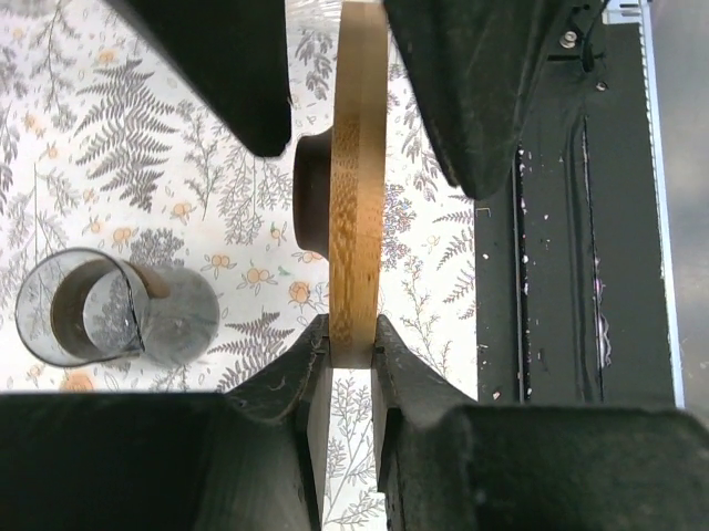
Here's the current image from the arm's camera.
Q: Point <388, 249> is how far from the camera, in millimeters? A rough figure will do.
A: 387
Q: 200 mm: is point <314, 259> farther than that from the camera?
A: Yes
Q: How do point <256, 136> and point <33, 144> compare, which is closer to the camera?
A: point <256, 136>
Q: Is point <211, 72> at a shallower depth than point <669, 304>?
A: Yes
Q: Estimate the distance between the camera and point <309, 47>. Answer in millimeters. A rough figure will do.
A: 419
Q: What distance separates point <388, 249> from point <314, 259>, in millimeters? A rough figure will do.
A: 67
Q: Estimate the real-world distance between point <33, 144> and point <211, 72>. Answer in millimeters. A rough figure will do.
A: 409
